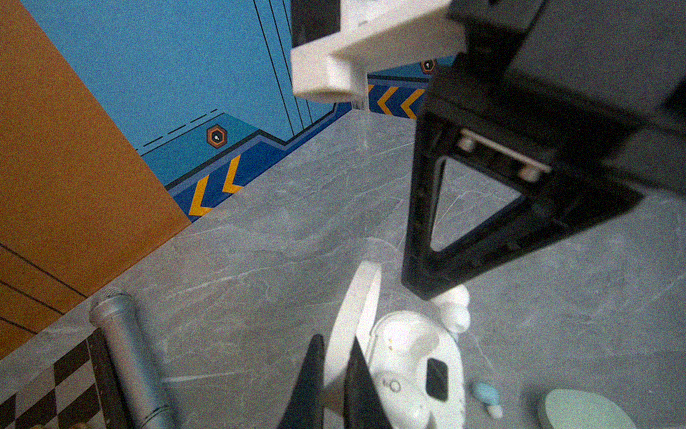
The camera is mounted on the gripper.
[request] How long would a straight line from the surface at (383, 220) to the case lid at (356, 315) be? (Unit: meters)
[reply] 0.335 m.
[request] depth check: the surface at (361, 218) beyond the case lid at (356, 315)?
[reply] Yes.
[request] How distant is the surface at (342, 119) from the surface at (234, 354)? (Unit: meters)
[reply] 0.605 m.
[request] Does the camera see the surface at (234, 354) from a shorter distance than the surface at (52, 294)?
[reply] Yes.
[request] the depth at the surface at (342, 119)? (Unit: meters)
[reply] 0.711 m.
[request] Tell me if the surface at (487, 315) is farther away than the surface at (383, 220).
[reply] No.
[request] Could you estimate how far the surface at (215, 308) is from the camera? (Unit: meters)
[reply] 0.350 m.
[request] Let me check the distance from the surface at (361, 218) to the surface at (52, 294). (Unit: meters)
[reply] 0.525 m.
